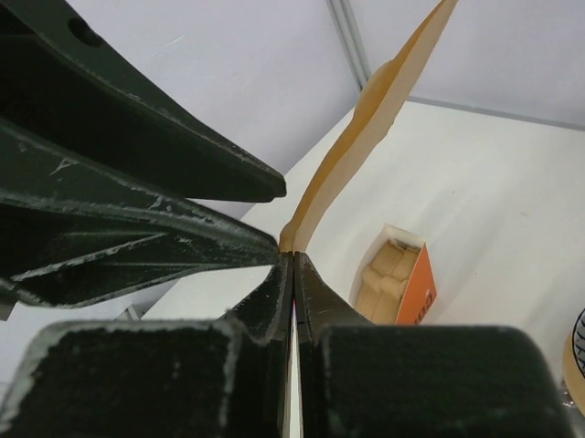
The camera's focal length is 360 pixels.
| the spot at (515, 322) camera depth | 41.7 cm |
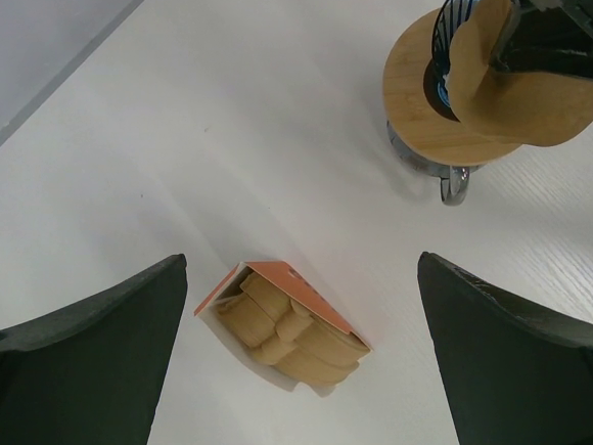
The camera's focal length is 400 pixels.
| the spot at (450, 299) camera depth | 11.7 cm |
